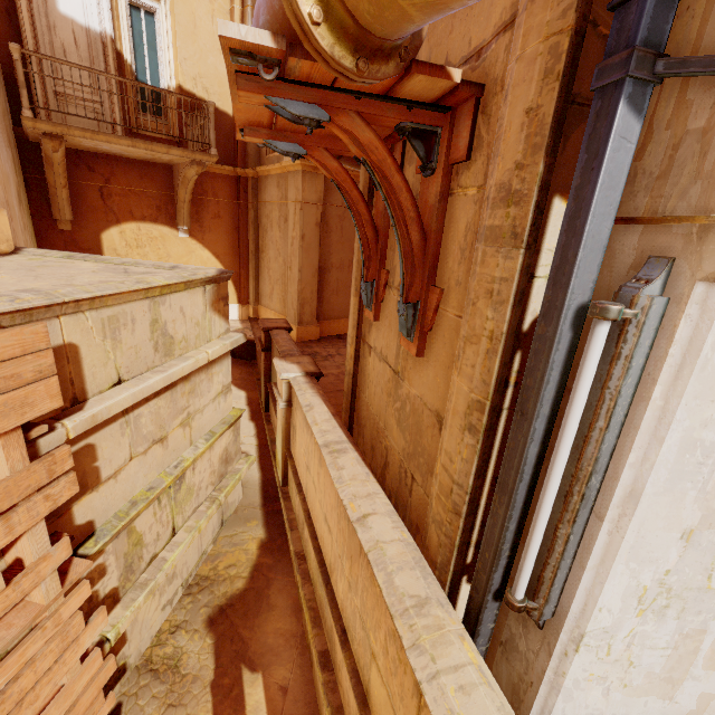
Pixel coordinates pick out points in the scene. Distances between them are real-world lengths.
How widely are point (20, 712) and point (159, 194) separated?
1062 centimetres

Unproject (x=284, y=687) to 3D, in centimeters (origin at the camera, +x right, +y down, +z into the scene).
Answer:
(-81, 365, 396)

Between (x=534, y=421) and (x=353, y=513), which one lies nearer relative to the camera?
(x=534, y=421)

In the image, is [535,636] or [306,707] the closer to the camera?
[535,636]

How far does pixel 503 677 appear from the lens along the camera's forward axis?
2150 millimetres

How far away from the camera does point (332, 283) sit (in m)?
10.5

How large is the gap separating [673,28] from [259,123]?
8.00 ft

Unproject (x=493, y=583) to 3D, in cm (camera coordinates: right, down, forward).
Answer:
(68, 114, 180)

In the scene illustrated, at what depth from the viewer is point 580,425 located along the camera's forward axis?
4.85 feet

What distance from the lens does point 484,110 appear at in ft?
6.09

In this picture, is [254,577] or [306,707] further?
[254,577]

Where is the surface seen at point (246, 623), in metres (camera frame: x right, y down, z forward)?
(-1.39, 3.34, 4.48)

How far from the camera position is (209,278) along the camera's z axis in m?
4.43

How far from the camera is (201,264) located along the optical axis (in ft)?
36.4

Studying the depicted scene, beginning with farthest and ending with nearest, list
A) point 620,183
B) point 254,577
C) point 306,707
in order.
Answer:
point 254,577, point 306,707, point 620,183

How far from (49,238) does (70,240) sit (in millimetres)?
406

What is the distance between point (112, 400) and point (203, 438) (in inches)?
74.1

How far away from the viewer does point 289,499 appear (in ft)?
16.7

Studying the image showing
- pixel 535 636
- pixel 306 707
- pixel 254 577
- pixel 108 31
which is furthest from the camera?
pixel 108 31

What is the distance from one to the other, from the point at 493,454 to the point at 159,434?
358 cm

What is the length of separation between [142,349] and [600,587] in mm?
3911

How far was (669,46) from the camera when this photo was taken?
1258mm

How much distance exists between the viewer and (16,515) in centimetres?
226
